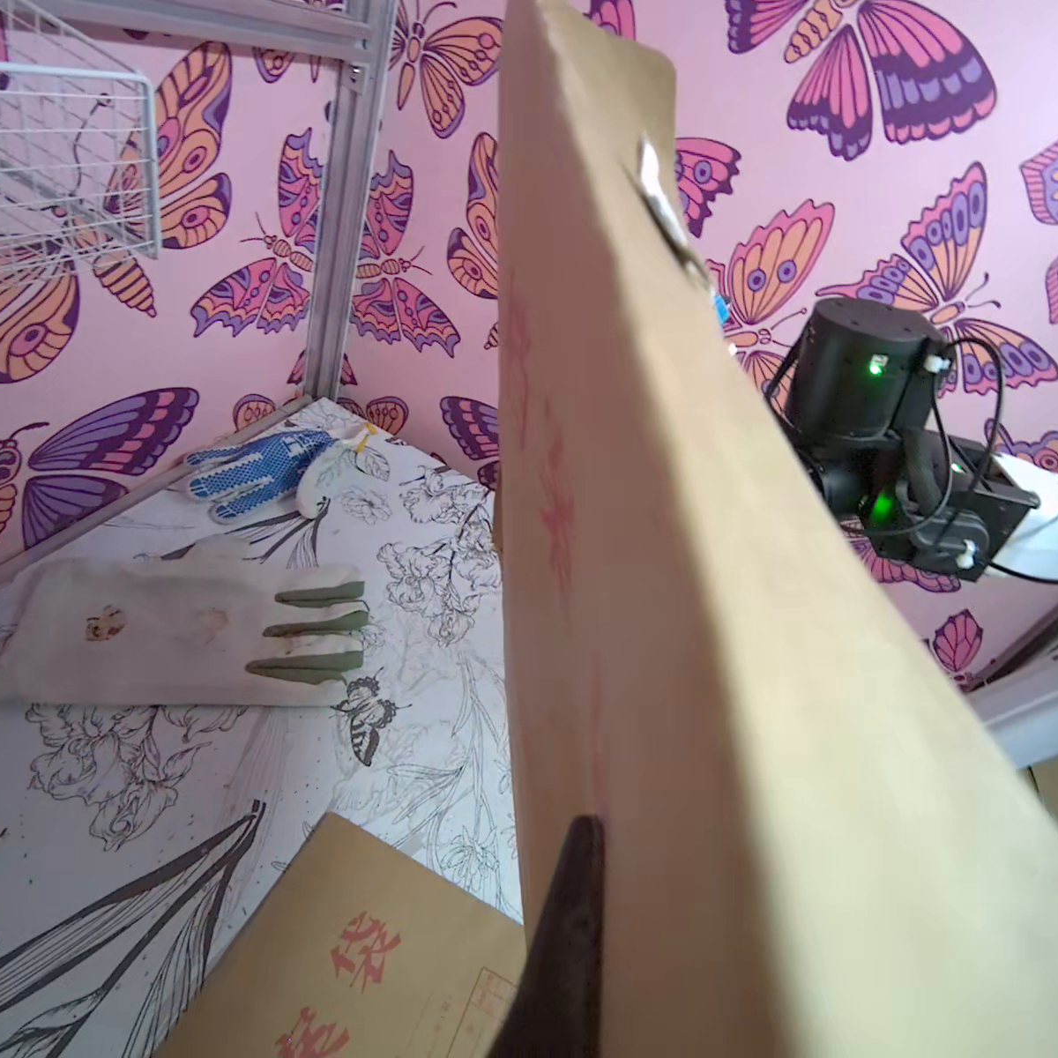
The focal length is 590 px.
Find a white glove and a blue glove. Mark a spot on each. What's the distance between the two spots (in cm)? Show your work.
White glove: pixel (176, 630), depth ≈ 51.0 cm
Blue glove: pixel (259, 471), depth ≈ 66.3 cm
Gap across the image ≈ 14.1 cm
Depth gap = 66.3 - 51.0 = 15.3 cm
Straight-line distance = √(gap across the image² + depth gap²) = √(14.1² + 15.3²) = 20.8 cm
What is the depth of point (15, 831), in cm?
38.3
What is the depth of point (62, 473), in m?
0.53
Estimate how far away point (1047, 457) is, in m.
0.68
